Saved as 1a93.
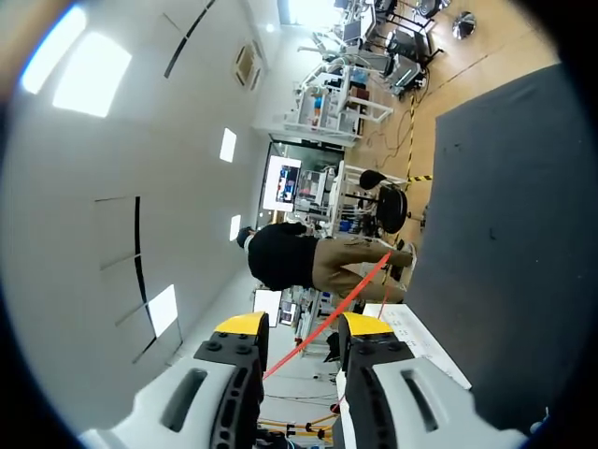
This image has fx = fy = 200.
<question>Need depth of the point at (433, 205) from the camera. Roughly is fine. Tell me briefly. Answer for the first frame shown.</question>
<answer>Close to 0.4 m.</answer>
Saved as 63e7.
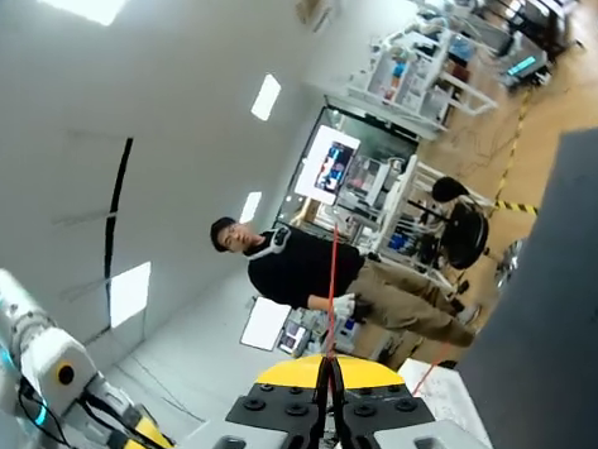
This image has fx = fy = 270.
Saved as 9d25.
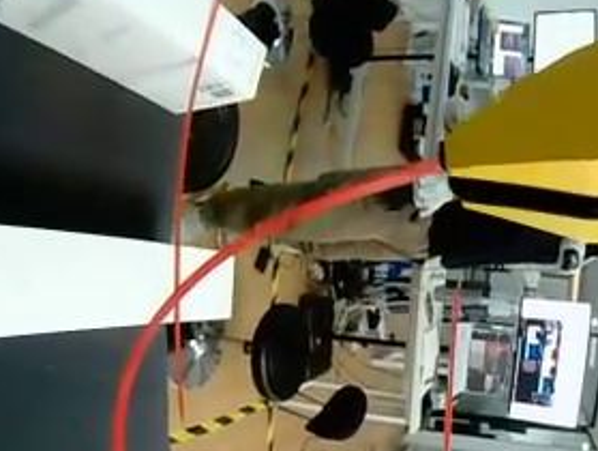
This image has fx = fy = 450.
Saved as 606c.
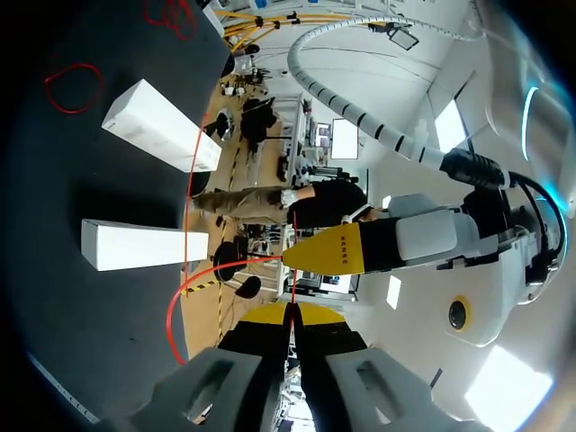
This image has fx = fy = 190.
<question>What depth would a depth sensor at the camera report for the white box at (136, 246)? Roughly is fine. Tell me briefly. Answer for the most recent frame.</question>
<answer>0.2 m, roughly.</answer>
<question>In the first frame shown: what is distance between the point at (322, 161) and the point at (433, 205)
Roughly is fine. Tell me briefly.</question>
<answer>About 5.8 m apart.</answer>
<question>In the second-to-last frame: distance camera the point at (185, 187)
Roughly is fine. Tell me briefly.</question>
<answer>Close to 1.0 m.</answer>
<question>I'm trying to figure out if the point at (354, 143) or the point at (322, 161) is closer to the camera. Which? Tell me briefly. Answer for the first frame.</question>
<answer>The point at (354, 143), I think.</answer>
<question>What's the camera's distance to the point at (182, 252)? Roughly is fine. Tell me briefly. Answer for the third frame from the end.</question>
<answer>That's 3.2 m.</answer>
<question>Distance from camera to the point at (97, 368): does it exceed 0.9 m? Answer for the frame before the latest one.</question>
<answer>No</answer>
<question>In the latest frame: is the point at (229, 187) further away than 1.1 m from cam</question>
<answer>Yes</answer>
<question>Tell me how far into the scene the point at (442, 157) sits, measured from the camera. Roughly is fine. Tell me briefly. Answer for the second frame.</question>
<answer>Roughly 3.3 m.</answer>
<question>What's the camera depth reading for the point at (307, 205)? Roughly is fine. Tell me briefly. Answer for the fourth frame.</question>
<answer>1.3 m.</answer>
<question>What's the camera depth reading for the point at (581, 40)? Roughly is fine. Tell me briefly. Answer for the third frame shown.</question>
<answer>Approximately 1.9 m.</answer>
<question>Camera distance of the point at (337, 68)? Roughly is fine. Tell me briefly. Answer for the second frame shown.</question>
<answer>It's roughly 4.1 m from the lens.</answer>
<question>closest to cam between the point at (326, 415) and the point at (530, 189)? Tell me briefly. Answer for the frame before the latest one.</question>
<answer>The point at (530, 189) is closer.</answer>
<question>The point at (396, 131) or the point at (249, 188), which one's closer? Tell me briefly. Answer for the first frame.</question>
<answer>That would be the point at (396, 131).</answer>
